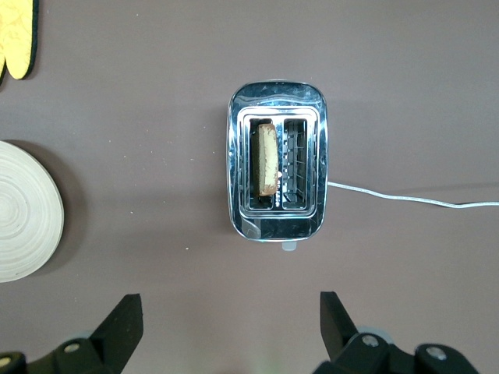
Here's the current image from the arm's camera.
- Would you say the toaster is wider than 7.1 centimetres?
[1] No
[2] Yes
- [2] Yes
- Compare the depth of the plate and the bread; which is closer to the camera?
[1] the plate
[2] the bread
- [2] the bread
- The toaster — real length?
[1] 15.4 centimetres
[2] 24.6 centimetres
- [2] 24.6 centimetres
